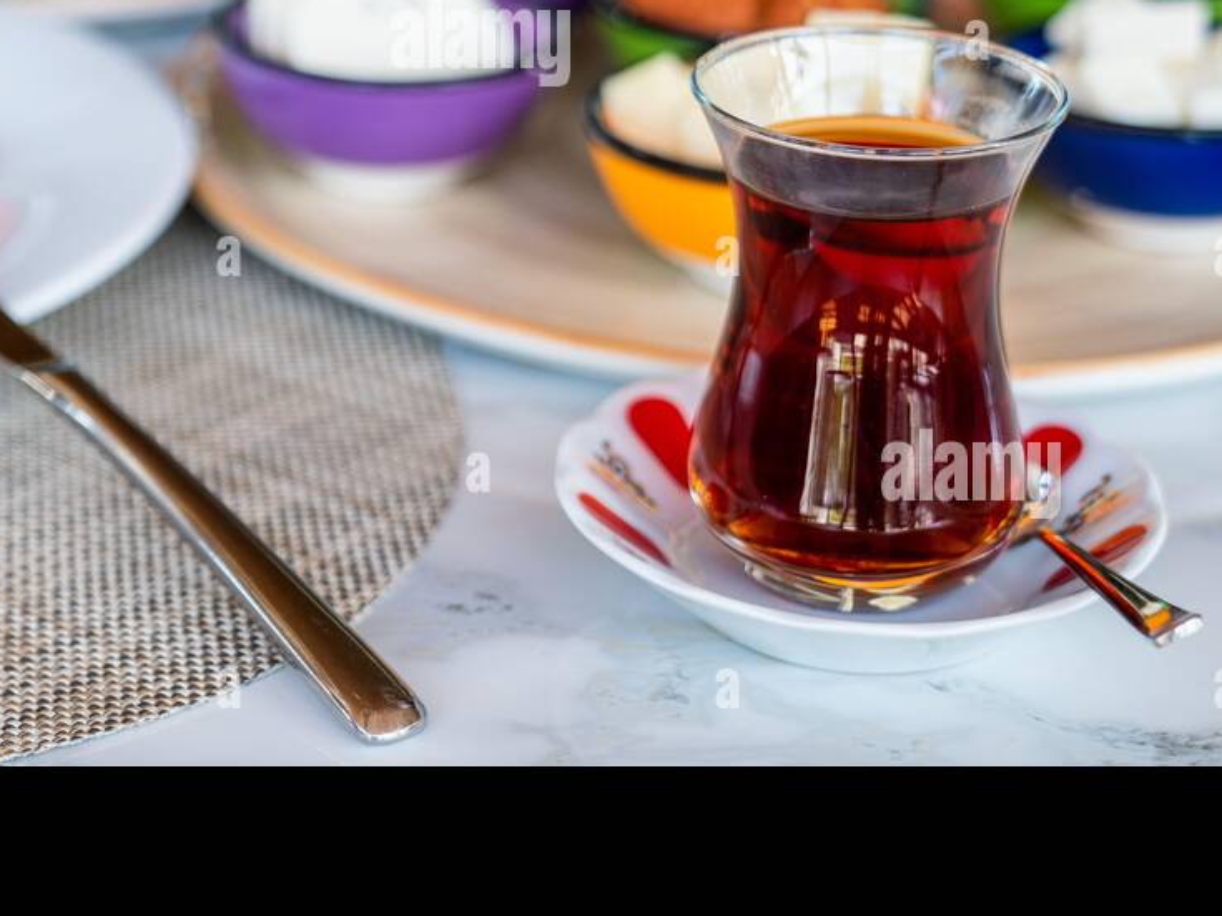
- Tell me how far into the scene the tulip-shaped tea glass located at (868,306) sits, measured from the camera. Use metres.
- 0.563 metres
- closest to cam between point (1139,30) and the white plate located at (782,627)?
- the white plate located at (782,627)
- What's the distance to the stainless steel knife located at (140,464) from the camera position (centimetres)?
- 59.5 centimetres
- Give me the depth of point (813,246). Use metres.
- 0.564 metres
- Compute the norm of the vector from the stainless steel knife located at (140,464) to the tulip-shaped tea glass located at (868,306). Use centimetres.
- 14.0 centimetres
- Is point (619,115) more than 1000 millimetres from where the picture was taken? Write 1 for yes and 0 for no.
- 0
